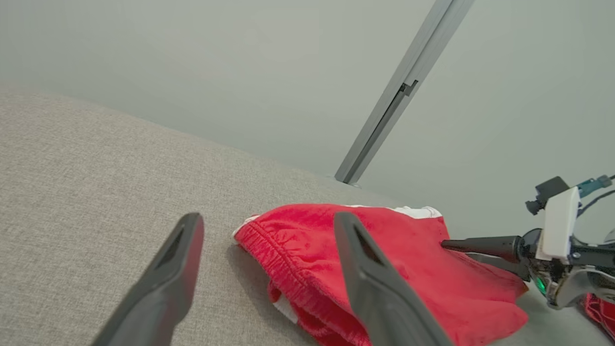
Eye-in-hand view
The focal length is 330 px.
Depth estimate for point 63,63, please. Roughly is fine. About 57 cm
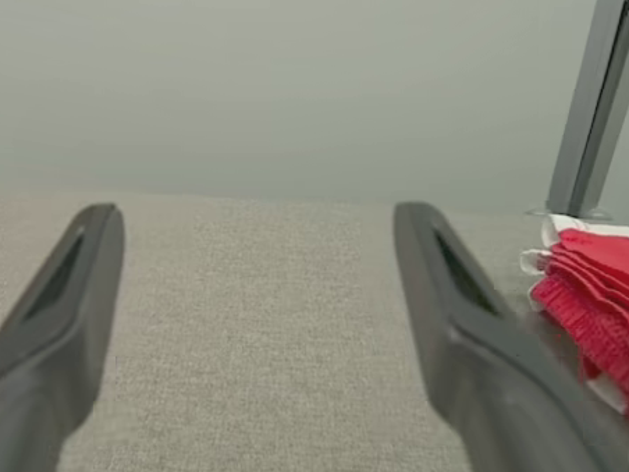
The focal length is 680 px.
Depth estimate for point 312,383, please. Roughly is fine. About 32 cm
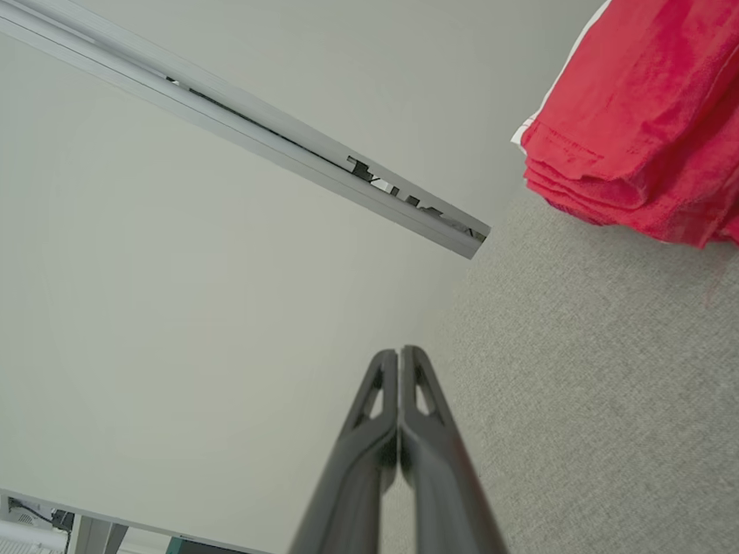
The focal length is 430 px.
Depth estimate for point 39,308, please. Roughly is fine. About 76 cm
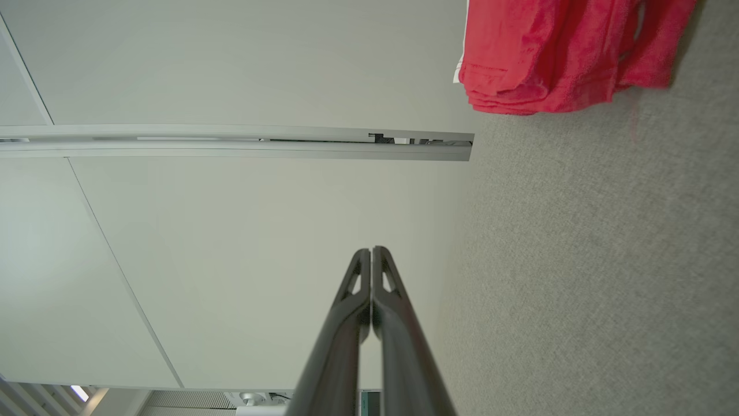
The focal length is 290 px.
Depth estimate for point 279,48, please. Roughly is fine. About 59 cm
